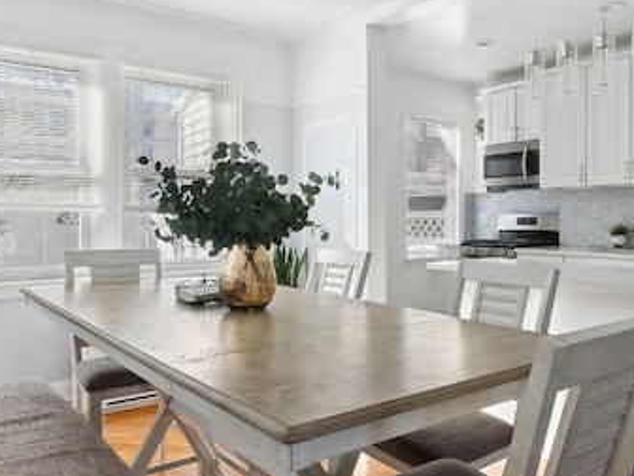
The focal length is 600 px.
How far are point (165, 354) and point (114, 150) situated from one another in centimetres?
286

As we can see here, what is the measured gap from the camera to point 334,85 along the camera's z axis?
427cm

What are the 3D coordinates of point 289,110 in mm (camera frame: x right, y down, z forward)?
(-193, -986, 4708)

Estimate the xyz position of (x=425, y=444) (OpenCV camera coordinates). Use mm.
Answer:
(304, 569, 1644)

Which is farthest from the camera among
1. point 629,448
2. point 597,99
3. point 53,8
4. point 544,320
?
point 597,99

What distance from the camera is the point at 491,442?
65.2 inches

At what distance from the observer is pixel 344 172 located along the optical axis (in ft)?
13.8

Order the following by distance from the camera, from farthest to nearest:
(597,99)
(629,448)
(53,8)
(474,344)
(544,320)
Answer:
(597,99) → (53,8) → (544,320) → (474,344) → (629,448)

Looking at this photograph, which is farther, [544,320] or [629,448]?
[544,320]

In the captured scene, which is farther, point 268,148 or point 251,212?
point 268,148

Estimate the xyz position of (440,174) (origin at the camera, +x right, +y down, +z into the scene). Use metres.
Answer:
(1.22, -0.62, 5.78)

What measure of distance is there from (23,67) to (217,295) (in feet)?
7.76

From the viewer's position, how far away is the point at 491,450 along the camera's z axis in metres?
1.64

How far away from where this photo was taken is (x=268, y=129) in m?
4.61

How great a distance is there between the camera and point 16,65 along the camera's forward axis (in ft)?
12.1

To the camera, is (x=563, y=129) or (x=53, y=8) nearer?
(x=53, y=8)

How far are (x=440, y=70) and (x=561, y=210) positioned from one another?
5.49 feet

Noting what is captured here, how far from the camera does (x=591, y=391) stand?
0.87 metres

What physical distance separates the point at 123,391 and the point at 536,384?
6.39 feet

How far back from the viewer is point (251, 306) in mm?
1982

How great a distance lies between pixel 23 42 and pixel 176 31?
926 millimetres

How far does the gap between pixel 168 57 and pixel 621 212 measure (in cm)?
362

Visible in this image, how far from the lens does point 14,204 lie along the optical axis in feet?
12.1
